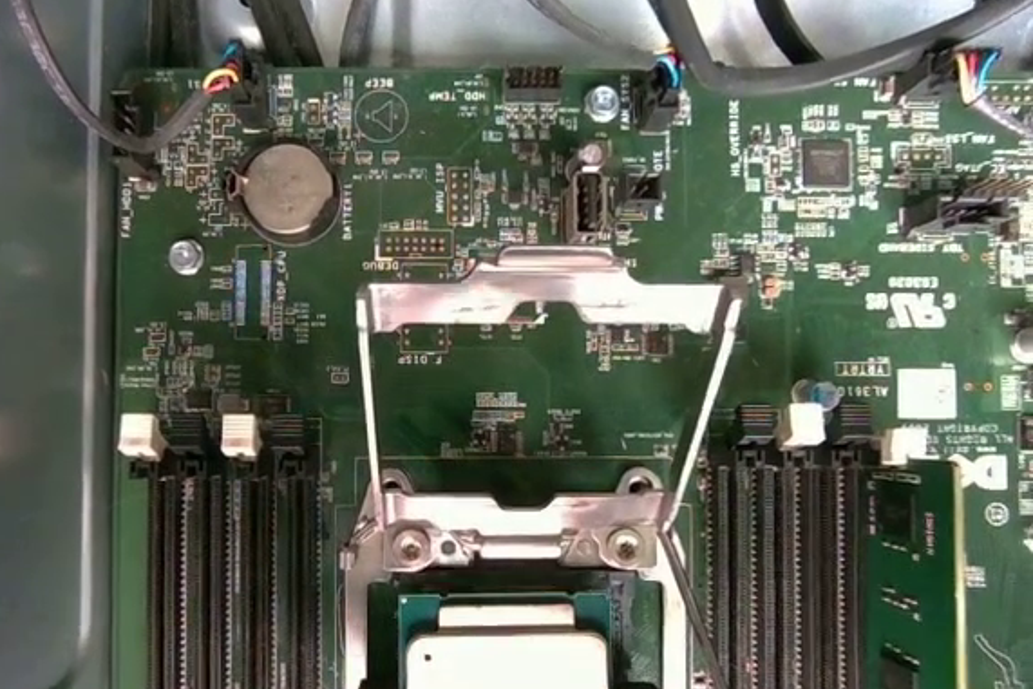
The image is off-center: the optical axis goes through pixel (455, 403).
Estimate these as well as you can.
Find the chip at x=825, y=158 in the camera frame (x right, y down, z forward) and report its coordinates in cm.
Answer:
(8.5, -5.7, 16.3)
